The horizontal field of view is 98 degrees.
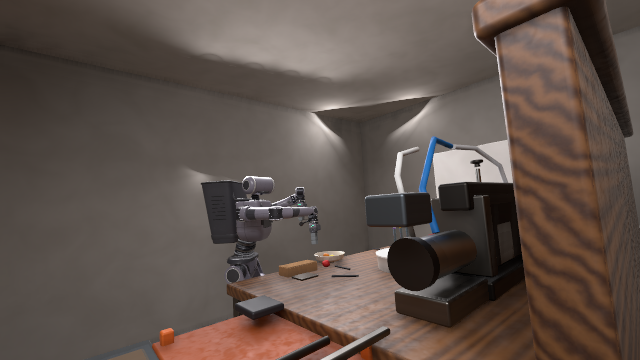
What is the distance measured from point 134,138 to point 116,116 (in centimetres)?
24.3

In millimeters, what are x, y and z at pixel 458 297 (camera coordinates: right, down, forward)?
(447, 379, 906)

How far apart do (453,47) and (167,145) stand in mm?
3006

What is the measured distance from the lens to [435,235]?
1026mm

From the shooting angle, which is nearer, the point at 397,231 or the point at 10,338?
the point at 10,338

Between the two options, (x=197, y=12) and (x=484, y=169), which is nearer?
(x=197, y=12)

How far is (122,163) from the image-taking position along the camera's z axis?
264.4 cm

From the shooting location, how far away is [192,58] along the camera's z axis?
2.579 metres

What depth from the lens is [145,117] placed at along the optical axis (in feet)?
9.223

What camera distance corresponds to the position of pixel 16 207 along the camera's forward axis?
2.169 metres

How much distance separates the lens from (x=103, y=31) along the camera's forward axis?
213.3cm

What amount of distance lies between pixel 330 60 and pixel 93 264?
9.296 feet

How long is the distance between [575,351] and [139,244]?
10.114 feet

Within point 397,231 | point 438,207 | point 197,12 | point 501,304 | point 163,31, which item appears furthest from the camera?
point 397,231

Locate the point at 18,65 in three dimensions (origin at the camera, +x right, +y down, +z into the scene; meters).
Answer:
(-2.433, -0.924, 2.263)

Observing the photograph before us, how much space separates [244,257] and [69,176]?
174.1cm

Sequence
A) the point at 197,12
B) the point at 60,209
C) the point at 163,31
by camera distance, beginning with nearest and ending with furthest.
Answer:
the point at 197,12 → the point at 163,31 → the point at 60,209

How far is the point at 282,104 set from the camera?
3858 mm

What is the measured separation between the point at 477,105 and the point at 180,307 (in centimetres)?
410.3

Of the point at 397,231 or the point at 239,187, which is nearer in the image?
the point at 239,187

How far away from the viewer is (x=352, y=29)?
2300 mm

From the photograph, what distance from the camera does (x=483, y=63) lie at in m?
3.032

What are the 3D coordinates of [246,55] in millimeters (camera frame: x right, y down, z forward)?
(-678, -1148, 2586)
